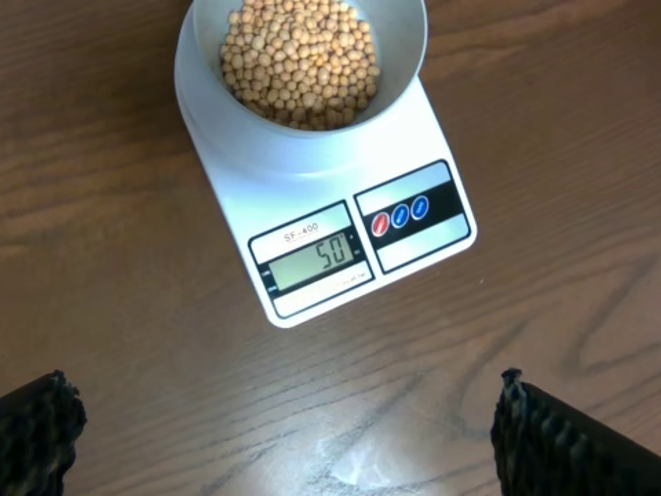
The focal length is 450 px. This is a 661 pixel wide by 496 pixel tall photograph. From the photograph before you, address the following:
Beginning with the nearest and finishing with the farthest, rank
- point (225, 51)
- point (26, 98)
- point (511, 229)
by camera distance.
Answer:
point (225, 51) < point (26, 98) < point (511, 229)

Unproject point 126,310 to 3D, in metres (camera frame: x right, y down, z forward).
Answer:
(-0.131, 0.040, 0.277)

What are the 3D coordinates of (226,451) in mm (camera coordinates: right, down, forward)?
(-67, 131, 283)

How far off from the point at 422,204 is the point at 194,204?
14.9cm

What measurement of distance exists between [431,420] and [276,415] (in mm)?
106

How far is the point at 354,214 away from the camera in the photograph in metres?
0.289

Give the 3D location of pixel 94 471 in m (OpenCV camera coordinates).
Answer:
(-0.148, 0.141, 0.267)

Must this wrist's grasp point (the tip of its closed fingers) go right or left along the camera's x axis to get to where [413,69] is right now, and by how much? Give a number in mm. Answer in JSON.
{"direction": "right", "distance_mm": 52}

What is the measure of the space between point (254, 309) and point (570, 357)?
22.8 centimetres

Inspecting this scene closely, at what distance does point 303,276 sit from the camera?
283 mm

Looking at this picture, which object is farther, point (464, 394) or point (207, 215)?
point (464, 394)

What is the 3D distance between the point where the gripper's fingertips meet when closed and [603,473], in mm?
56

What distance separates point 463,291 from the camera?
12.64 inches

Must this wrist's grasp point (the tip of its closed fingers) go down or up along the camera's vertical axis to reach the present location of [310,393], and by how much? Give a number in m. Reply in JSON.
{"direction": "down", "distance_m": 0.062}

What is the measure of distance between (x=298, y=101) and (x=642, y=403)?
1.065 ft

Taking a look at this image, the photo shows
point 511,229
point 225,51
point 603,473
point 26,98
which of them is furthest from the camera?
point 511,229

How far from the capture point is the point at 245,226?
273 mm

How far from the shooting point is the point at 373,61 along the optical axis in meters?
0.272

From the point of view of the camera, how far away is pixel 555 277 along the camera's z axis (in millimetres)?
335

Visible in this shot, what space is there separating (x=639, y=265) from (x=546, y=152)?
0.359 feet

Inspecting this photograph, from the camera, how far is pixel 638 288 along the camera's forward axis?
13.68 inches

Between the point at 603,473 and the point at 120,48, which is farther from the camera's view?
the point at 120,48

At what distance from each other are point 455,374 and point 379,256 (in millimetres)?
100

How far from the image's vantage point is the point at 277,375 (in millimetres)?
293

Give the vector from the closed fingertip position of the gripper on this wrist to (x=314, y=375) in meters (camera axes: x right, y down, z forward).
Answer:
(-0.002, 0.051, 0.203)

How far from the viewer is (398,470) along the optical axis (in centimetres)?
30.4

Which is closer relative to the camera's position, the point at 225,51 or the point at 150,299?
the point at 225,51
